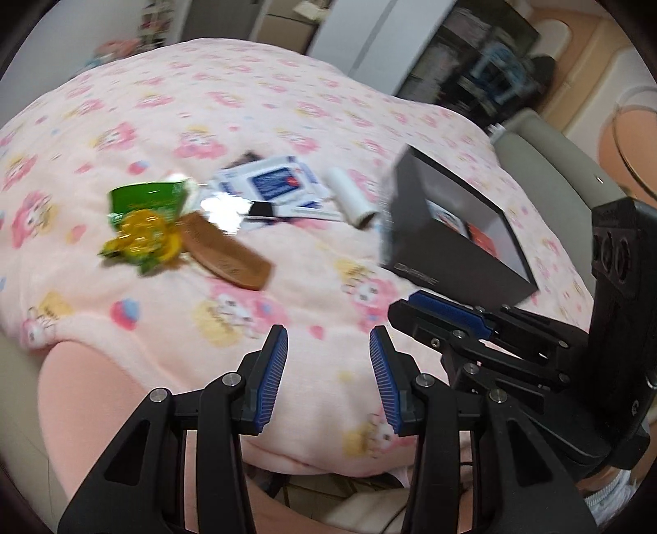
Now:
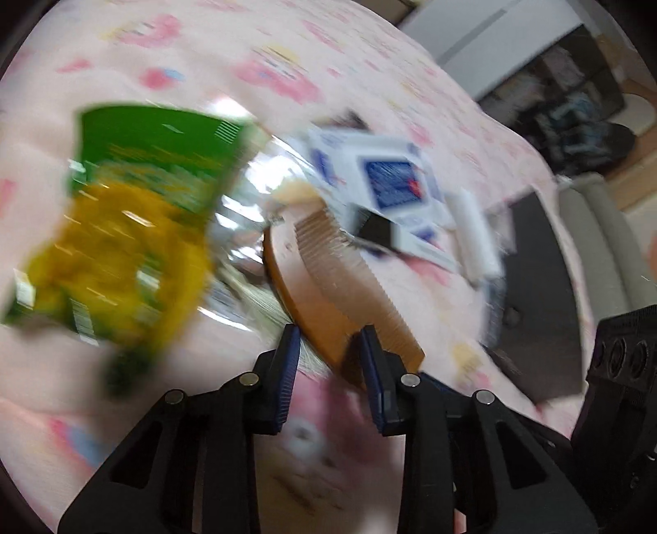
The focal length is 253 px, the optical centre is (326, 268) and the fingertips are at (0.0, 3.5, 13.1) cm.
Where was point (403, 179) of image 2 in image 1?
[281, 179]
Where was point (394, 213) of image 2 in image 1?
[277, 199]
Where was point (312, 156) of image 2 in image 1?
[219, 186]
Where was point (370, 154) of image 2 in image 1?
[256, 173]
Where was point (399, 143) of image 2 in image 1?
[279, 159]
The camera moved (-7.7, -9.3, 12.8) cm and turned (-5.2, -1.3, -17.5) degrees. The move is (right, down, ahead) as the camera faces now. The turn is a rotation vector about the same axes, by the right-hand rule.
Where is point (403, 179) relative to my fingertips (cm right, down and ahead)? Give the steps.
In image 1: (281, 179)
Lens distortion: too large to triangulate
Depth by eye ≈ 19.8 cm
Right of the camera ≈ 6.4 cm
Down from the camera ≈ -7.5 cm
Offset = (right, down, depth) − fingertips = (6.4, -7.5, 19.8) − (0.0, 3.5, 13.1) = (6.4, -11.0, 6.7) cm
Between the fingers? no
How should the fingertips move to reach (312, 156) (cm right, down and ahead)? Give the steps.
In image 1: (219, 186)
Lens distortion: too large to triangulate
Depth by eye ≈ 14.7 cm
Right of the camera ≈ -0.9 cm
Down from the camera ≈ -7.0 cm
Offset = (right, down, depth) − fingertips = (-0.9, -7.0, 14.7) − (0.0, 3.5, 13.1) = (-0.9, -10.5, 1.6) cm
Between the fingers? no
